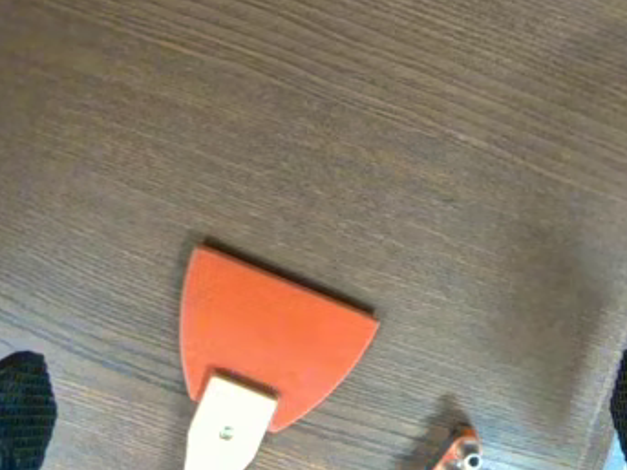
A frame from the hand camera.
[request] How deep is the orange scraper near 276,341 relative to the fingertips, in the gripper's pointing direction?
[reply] about 15.5 cm
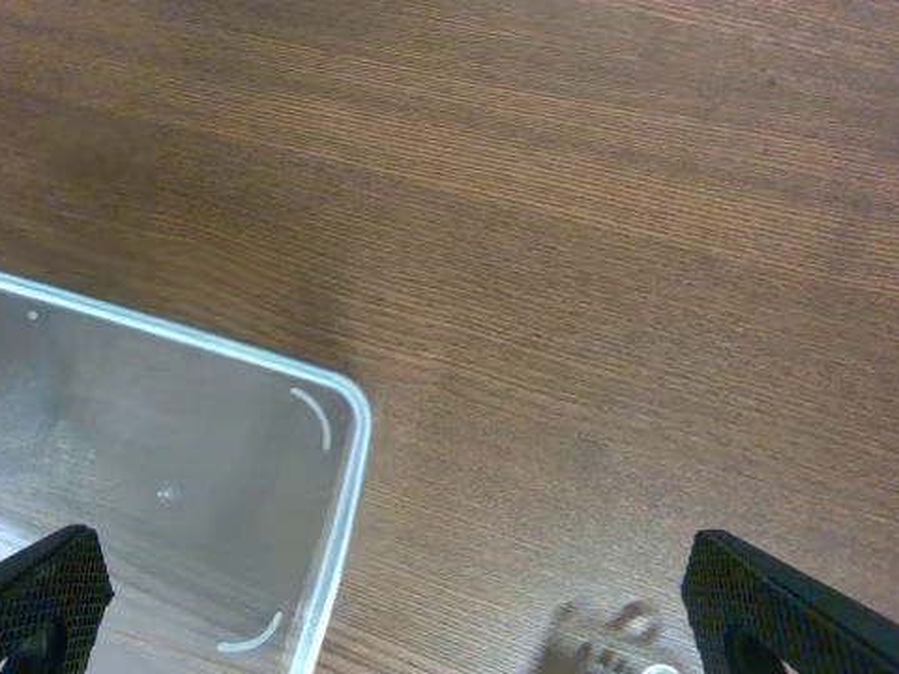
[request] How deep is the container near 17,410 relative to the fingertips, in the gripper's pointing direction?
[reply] about 23.2 cm
